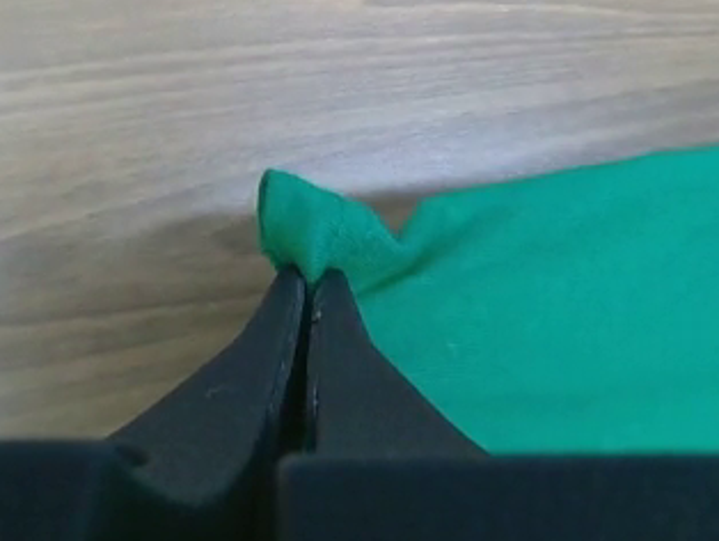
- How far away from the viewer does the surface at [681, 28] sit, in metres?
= 0.336
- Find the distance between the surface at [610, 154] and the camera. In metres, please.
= 0.323
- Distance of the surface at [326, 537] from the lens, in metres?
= 0.034
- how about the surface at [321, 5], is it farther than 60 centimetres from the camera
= No
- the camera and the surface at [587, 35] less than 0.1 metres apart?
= No
